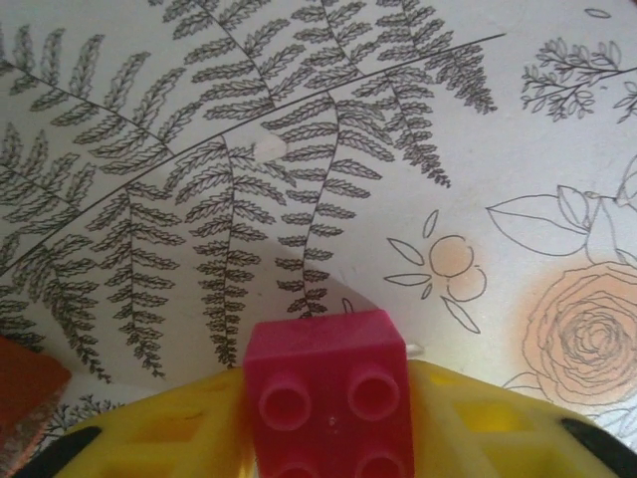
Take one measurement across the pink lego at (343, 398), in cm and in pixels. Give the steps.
Physical span ≈ 3.1 cm
Edges: (250, 407), (408, 392)
Span in the image = √((408 - 250)² + (407 - 392)²) = 159 px
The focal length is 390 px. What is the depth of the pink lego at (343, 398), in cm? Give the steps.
Distance from the camera = focal length × physical span / span in the image = 390 × 3.1 / 159 = 7.6 cm
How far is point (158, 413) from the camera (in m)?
0.07
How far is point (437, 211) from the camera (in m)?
0.09
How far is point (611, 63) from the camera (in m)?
0.09
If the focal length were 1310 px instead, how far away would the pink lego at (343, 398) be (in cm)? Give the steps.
Distance from the camera = focal length × physical span / span in the image = 1310 × 3.1 / 159 = 25.5 cm
